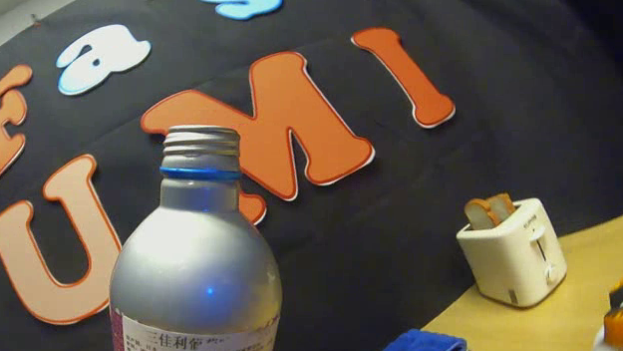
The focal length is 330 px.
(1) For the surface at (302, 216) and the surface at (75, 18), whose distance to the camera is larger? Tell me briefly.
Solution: That's the surface at (75, 18).
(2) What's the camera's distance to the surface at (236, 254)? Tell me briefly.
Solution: The camera is 8.7 centimeters from the surface at (236, 254).
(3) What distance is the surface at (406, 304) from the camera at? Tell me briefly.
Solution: I'd say 55.7 centimeters.
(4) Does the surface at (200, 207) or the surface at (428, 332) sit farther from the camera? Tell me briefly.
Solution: It's the surface at (428, 332).
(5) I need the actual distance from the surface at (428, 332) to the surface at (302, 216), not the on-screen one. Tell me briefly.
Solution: Roughly 35.1 centimeters.
